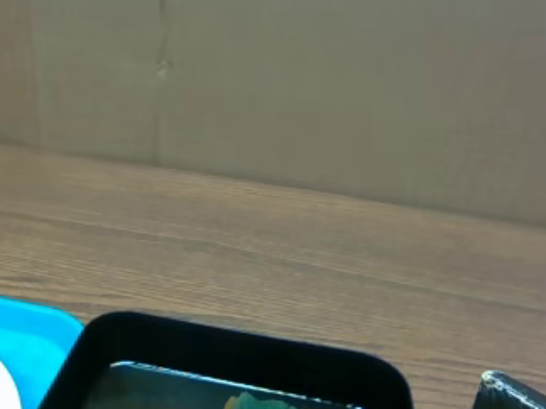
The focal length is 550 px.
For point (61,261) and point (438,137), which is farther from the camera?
Point (438,137).
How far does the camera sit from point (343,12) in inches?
Roughly 21.4 inches.
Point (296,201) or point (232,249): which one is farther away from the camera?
Point (296,201).
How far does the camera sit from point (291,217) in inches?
Roughly 22.3 inches.
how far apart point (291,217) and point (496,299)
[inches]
Roughly 7.8 inches.
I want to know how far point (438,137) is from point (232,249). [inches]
Roughly 10.0 inches.
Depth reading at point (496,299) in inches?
Roughly 19.0 inches.
